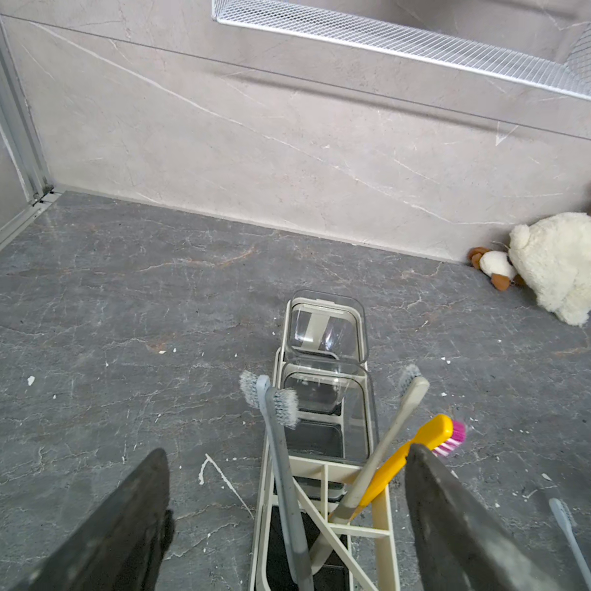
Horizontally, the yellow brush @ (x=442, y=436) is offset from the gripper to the right.
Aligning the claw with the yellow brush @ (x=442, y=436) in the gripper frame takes 8.2 centimetres to the right and 5.9 centimetres down.
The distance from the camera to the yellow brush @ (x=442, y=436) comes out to 17.6 centimetres.
